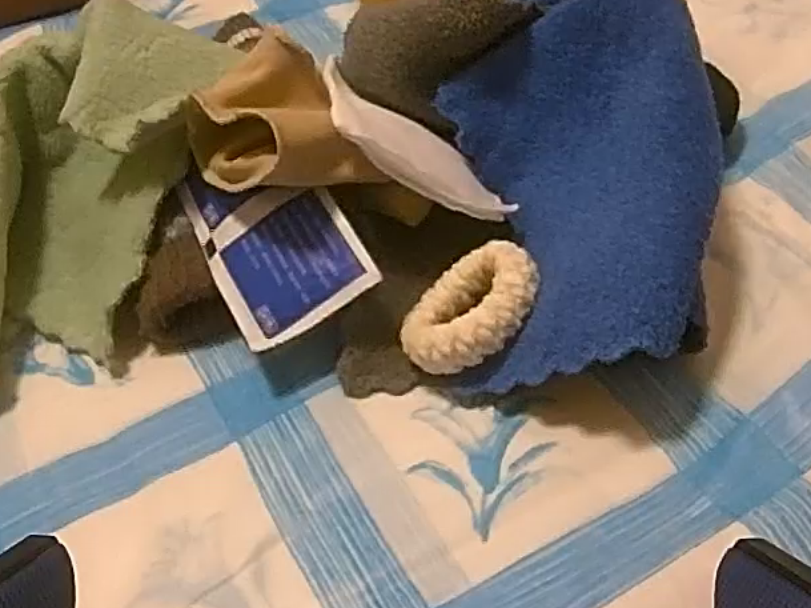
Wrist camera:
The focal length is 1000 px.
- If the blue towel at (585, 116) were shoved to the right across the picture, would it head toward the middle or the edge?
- The edge
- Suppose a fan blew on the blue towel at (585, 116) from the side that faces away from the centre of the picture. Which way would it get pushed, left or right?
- Left
